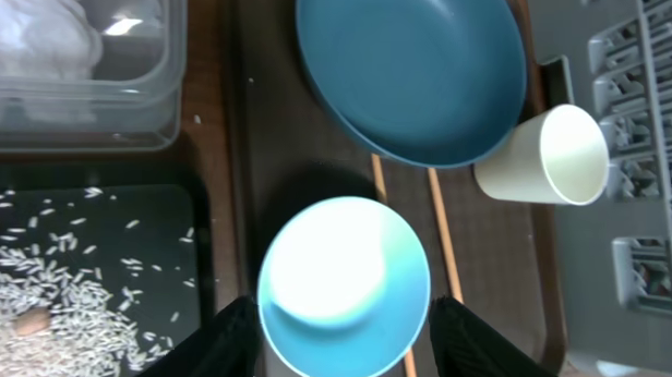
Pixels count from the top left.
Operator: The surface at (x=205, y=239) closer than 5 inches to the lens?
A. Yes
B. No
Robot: B.
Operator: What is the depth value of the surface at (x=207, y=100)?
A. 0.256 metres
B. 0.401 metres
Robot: A.
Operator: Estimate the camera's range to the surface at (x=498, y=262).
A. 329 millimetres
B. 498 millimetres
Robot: A.
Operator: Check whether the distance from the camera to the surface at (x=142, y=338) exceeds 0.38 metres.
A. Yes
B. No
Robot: B.
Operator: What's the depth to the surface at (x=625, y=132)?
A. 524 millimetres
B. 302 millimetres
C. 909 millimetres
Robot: B.
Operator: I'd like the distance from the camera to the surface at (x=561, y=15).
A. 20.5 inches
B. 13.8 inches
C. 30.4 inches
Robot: B.
